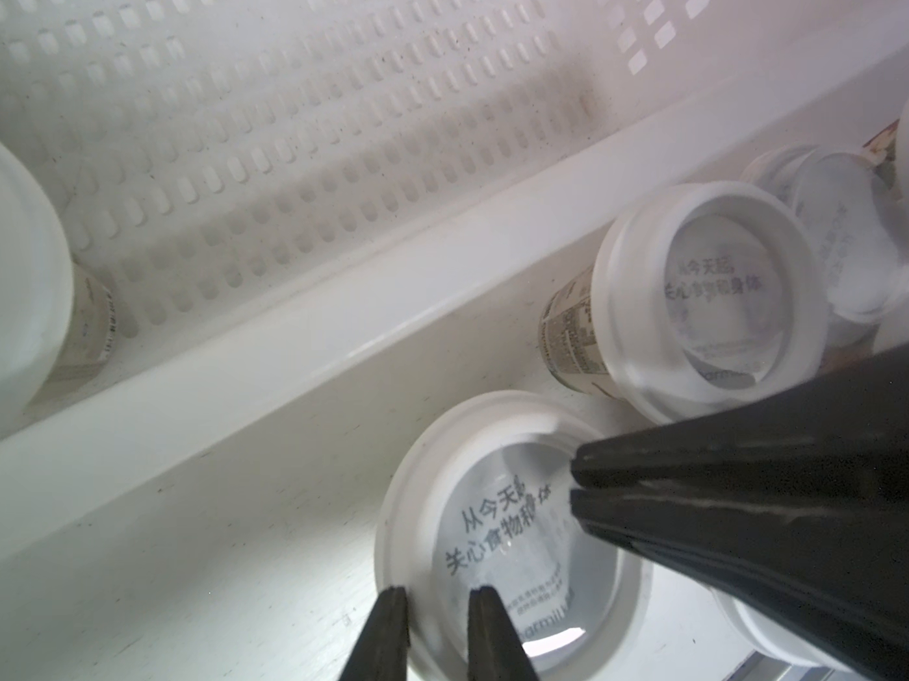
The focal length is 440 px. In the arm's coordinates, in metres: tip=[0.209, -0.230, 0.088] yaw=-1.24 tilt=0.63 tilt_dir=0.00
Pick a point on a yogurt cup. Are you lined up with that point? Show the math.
Yogurt cup: pixel (687, 326)
Going straight down, the gripper lands at: (437, 602)
Gap right in the picture ≈ 0.080 m
Gap up in the picture ≈ 0.063 m
Picture right, in the arm's axes = (cos(yaw), sin(yaw)) = (cos(-1.24), sin(-1.24)) = (0.325, -0.946)
Picture up, in the arm's axes = (-sin(yaw), cos(yaw)) = (0.946, 0.325)
Move = gap right × picture right + gap up × picture up = 0.080 × (0.325, -0.946) + 0.063 × (0.946, 0.325) = (0.086, -0.055) m
Target = tip + move = (0.209, -0.230) + (0.086, -0.055) = (0.295, -0.285) m
Distance to move = √(0.086² + (-0.055)²) = 0.102 m
Lined up (within 0.02 m)? 0.102 ≥ 0.02, so no
